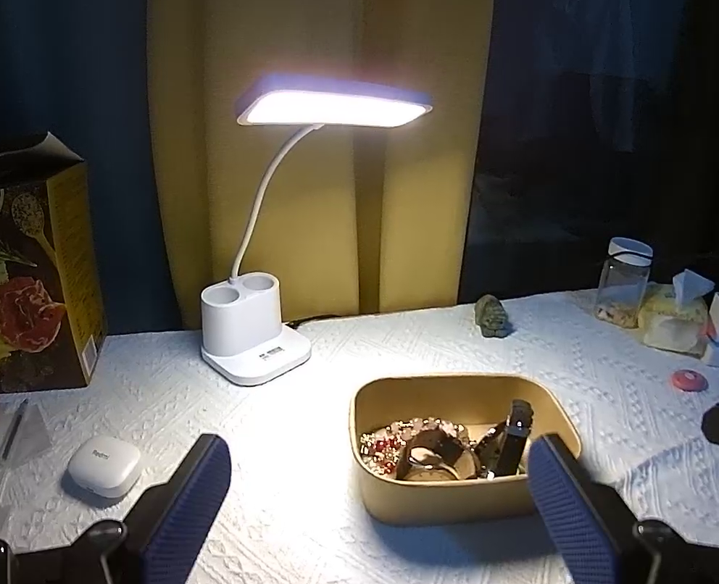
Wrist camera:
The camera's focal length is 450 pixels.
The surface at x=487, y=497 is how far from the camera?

26.1 cm.

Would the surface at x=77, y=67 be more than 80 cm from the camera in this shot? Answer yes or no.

No.

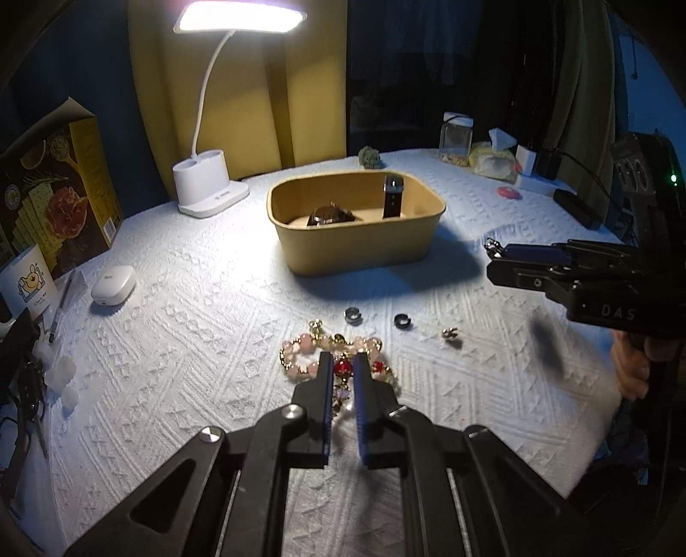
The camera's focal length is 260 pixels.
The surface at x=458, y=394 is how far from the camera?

15.6 cm.

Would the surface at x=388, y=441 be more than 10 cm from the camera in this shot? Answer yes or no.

No.

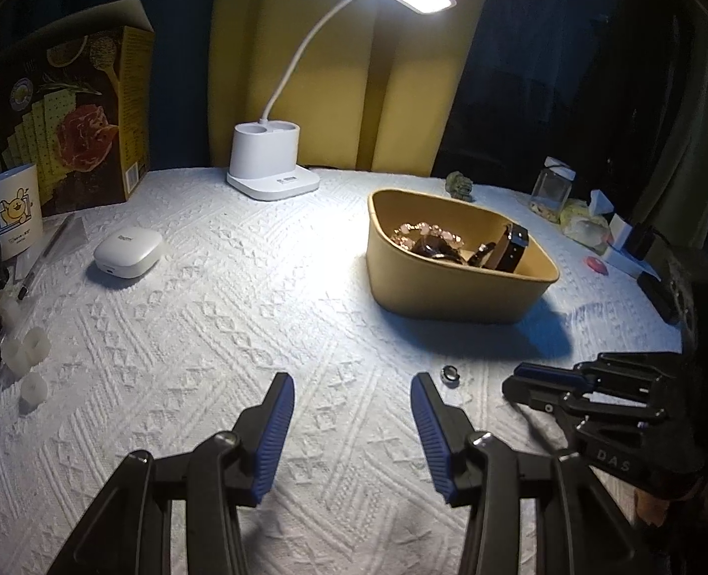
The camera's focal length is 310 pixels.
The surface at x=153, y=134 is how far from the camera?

33.4 cm.

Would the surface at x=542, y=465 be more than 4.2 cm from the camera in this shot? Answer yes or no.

Yes.

